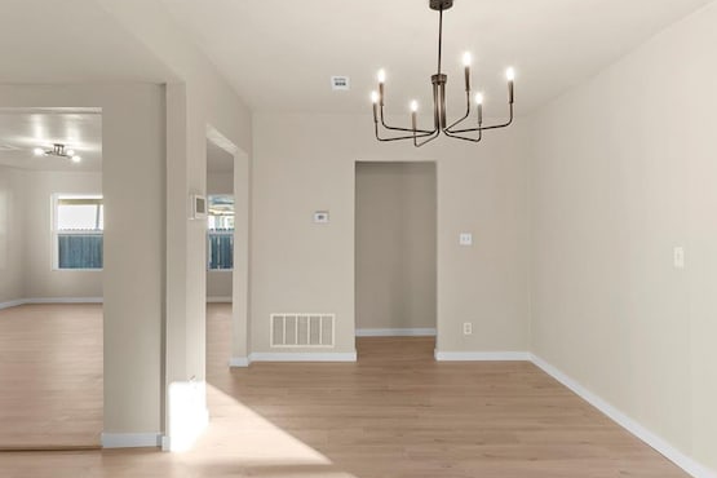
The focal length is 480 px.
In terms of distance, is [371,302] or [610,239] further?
[371,302]

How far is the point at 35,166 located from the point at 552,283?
861 cm

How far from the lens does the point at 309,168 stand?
496 centimetres

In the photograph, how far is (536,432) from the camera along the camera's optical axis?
3205 millimetres

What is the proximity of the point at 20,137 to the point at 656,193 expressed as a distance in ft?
22.7

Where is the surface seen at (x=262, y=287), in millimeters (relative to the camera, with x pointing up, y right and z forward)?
(-490, -971, 4943)

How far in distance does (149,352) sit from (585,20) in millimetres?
3217

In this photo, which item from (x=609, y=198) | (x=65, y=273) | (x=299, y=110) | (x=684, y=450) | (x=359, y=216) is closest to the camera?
(x=684, y=450)

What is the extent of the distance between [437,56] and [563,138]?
162 cm

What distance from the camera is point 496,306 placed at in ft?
16.5

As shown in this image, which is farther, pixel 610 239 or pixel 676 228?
pixel 610 239

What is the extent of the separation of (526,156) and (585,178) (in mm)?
1253

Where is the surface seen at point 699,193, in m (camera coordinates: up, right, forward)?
(0.25, 1.83, 2.58)

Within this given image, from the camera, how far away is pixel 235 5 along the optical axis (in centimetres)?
253

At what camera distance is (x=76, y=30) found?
2.16m

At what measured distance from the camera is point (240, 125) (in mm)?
4396

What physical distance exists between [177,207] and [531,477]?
2.52 m

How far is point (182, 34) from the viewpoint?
9.34ft

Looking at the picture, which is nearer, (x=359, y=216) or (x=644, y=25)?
(x=644, y=25)

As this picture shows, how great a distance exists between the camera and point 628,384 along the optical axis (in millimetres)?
3256

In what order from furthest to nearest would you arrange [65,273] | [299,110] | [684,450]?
[65,273]
[299,110]
[684,450]

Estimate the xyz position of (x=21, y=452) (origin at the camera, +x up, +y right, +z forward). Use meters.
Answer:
(-1.27, -2.01, 2.94)

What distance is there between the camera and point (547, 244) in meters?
4.56
